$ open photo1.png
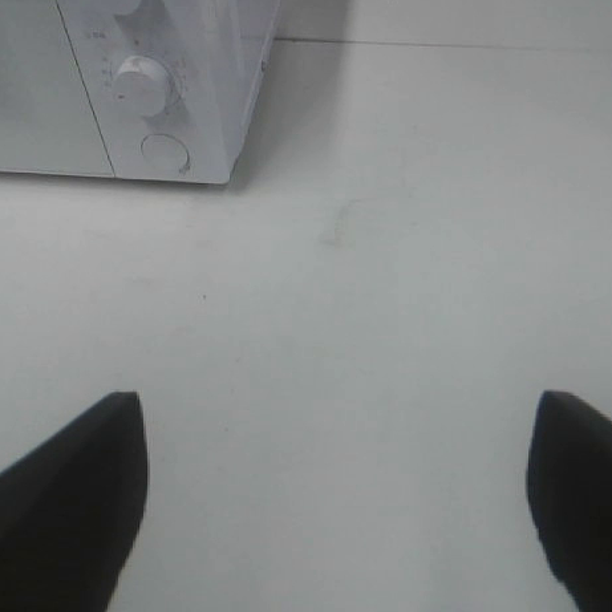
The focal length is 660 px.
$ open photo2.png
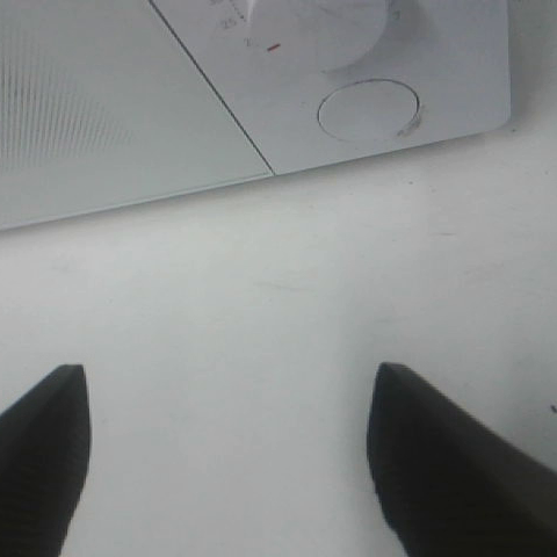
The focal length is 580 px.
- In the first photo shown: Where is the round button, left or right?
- Left.
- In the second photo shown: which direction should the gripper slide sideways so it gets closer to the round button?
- Right.
